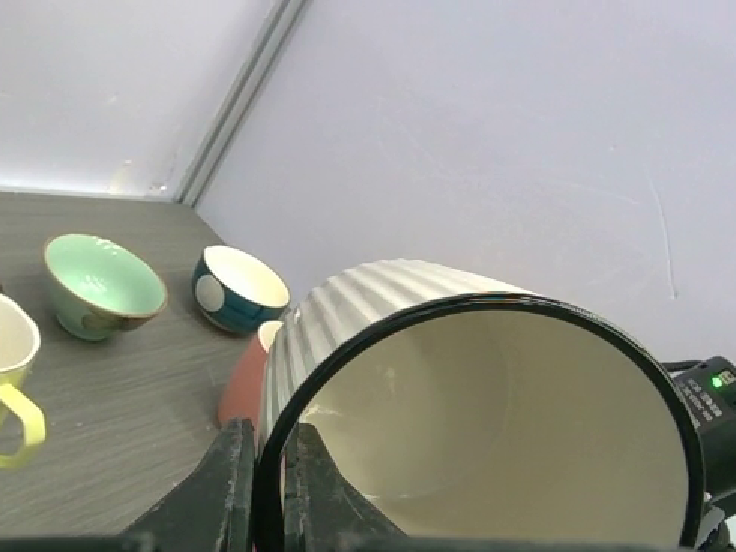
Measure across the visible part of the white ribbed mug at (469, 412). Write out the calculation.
Actual size ~ 8.1 cm
Opposite edges: (260, 444), (672, 382)
Size in pixels = sqrt((672 - 260)**2 + (444 - 382)**2) = 417 px
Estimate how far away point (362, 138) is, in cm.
83.2
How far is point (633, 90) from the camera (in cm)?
65.6
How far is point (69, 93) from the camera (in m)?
0.734
